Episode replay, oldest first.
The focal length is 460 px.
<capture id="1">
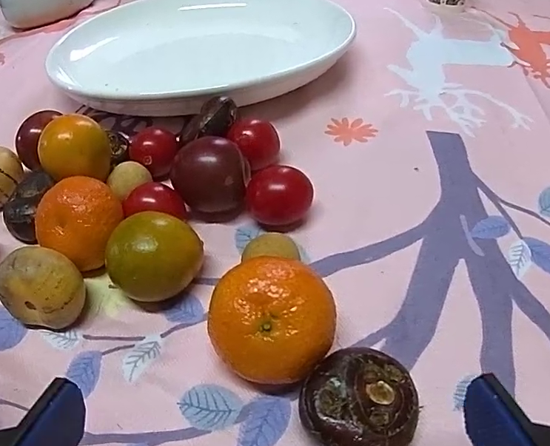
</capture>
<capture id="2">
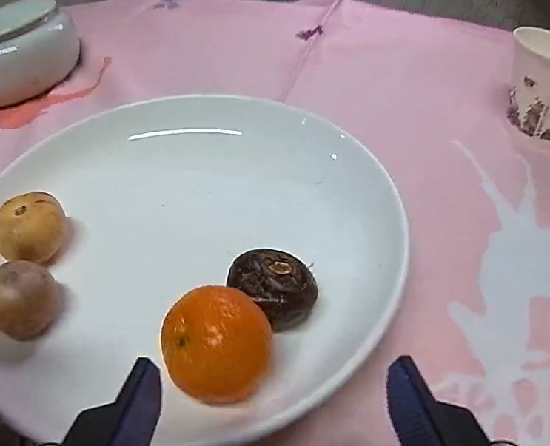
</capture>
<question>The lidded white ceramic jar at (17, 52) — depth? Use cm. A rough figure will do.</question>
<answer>37 centimetres</answer>
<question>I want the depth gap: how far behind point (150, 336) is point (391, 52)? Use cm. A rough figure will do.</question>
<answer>21 centimetres</answer>
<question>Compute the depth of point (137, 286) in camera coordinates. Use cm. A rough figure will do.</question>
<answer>24 centimetres</answer>
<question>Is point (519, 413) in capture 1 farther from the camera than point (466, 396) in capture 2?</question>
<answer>no</answer>
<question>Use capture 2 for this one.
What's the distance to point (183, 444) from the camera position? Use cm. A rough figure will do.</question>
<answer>15 centimetres</answer>
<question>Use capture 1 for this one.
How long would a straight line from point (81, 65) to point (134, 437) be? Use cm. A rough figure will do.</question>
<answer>32 centimetres</answer>
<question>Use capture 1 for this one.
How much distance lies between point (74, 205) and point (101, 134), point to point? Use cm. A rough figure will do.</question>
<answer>5 centimetres</answer>
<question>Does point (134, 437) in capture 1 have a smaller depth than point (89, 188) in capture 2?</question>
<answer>yes</answer>
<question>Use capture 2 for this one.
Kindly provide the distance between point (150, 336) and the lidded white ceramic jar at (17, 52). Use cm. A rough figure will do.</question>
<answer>33 centimetres</answer>
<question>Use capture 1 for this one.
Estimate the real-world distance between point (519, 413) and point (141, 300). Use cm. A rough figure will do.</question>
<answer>15 centimetres</answer>
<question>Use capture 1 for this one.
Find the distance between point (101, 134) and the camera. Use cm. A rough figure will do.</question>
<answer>22 centimetres</answer>
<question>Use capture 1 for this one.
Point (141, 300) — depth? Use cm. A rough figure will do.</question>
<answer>19 centimetres</answer>
